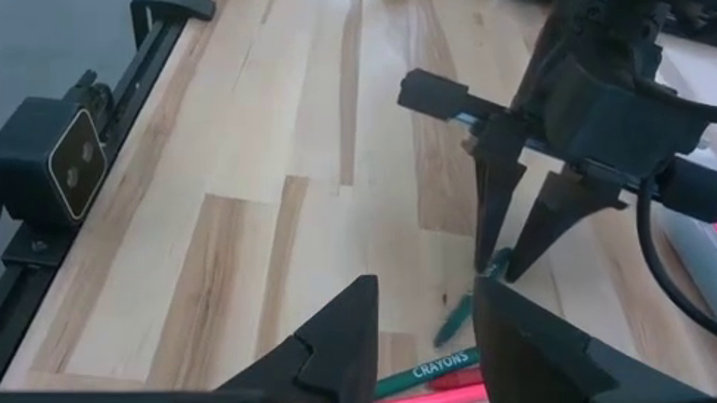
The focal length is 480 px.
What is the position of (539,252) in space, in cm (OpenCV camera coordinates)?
(10.6, 3.0, 27.3)

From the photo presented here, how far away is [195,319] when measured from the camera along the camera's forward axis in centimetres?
23.3

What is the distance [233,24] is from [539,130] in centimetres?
27.7

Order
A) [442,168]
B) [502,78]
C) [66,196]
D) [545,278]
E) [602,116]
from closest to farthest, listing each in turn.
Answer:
1. [602,116]
2. [66,196]
3. [545,278]
4. [442,168]
5. [502,78]

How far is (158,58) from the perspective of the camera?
1.178 feet

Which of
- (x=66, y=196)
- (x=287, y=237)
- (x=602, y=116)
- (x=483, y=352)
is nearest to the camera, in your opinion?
(x=483, y=352)

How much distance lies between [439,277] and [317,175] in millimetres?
103

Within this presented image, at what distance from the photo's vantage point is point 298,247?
27.4 cm

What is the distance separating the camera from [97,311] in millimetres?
227

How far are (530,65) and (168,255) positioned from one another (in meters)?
0.22

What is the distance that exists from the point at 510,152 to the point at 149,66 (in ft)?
0.85

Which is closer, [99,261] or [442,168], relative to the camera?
[99,261]

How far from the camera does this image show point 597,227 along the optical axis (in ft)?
1.11

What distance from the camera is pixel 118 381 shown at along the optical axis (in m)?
0.21

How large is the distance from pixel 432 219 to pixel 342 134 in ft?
0.30

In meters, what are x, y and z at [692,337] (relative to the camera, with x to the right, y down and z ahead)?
(0.214, 0.087, 0.291)

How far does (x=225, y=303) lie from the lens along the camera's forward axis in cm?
24.2

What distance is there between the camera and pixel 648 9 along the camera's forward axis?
187 millimetres

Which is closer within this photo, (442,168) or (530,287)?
(530,287)

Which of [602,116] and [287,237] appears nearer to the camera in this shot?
[602,116]

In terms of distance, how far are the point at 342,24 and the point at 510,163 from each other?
25.2 centimetres

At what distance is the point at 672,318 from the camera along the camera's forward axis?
298 millimetres

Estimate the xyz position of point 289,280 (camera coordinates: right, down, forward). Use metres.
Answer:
(-0.037, 0.043, 0.259)
